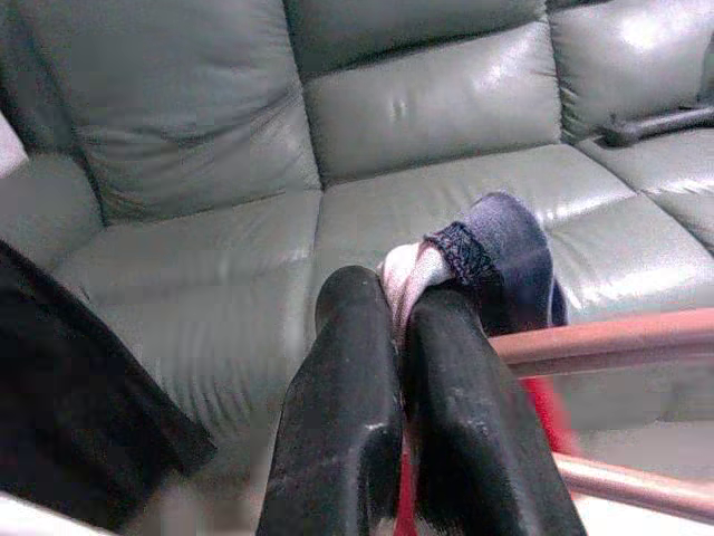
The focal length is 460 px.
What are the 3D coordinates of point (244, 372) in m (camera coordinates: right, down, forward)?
(-0.150, 0.136, 0.582)

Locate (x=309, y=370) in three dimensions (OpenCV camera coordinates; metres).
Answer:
(-0.007, 0.015, 0.067)

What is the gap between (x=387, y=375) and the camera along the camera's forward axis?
63 mm

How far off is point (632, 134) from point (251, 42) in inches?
29.39

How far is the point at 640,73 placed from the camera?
34.24 inches

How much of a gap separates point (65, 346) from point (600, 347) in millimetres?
553

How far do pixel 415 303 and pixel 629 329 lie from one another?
4.3 cm

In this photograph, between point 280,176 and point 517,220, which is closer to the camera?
point 517,220

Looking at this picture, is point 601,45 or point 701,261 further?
point 601,45

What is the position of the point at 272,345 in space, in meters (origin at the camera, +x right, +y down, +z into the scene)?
(-0.114, 0.102, 0.587)

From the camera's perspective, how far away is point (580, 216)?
2.280ft

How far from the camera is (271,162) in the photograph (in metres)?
0.923

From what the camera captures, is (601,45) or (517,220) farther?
(601,45)

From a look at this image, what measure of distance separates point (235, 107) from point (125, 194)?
0.297 metres

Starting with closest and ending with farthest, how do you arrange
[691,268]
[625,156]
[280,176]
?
[691,268]
[625,156]
[280,176]

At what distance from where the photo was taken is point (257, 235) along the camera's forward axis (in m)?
0.800

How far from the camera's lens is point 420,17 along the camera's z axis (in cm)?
87.7

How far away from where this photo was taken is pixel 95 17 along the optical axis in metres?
0.837

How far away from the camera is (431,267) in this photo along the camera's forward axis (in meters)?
0.086

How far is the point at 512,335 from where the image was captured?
0.101 meters

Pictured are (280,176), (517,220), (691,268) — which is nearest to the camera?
(517,220)

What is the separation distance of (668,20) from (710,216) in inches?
19.10

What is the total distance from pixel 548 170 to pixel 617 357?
811 mm
